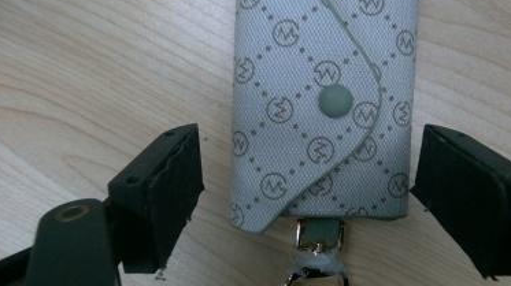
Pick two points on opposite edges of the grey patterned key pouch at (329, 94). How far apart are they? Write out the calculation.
Real size ~ 6.1 cm
Edge pixels: (233, 90), (411, 98)
Apparent size = sqrt((411 - 233)**2 + (98 - 90)**2) = 178 px
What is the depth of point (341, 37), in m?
0.093
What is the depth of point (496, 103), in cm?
12.0
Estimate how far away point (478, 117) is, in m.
0.120
